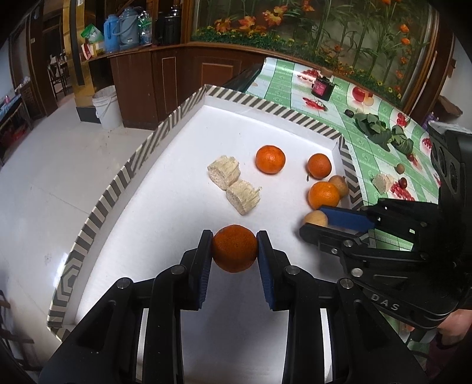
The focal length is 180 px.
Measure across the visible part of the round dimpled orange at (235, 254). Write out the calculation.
Actual size ≈ 3.1 cm
Edges: (235, 224), (235, 273)
Apparent size = 273 − 224 = 49 px
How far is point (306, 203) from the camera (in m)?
0.18
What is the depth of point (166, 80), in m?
1.09
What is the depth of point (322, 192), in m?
0.17
